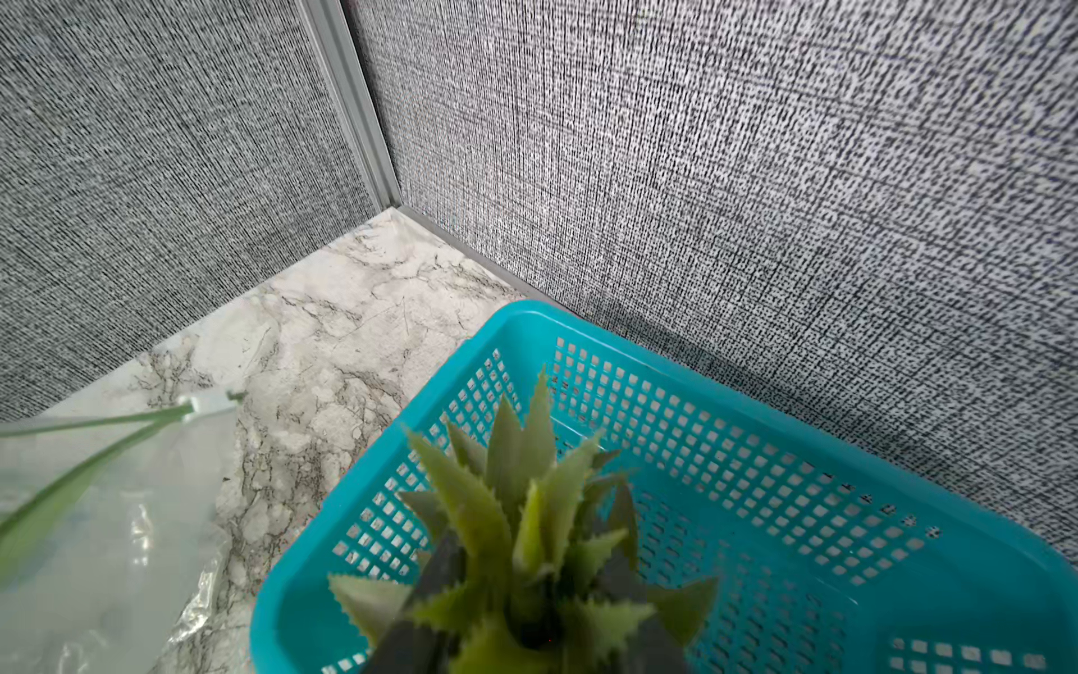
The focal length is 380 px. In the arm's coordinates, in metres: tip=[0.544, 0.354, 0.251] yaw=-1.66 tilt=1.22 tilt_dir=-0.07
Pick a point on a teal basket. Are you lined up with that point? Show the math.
Teal basket: pixel (870, 574)
Spot straight below the gripper: (541, 650)
Offset right in the picture ≈ 0.218 m
Offset up in the picture ≈ 0.034 m
Picture right, in the arm's axes = (cos(yaw), sin(yaw)) = (cos(-1.66), sin(-1.66)) = (-0.089, -0.996)
Picture up, in the arm's axes = (-sin(yaw), cos(yaw)) = (0.996, -0.089)
Move = offset right × picture right + offset up × picture up = 0.218 × (-0.089, -0.996) + 0.034 × (0.996, -0.089) = (0.014, -0.220) m
Goal = tip + move = (0.544, 0.354) + (0.014, -0.220) = (0.558, 0.134) m
Distance to move = √(0.014² + (-0.220)²) = 0.220 m
Lined up (within 0.02 m)? 0.220 ≥ 0.02, so no
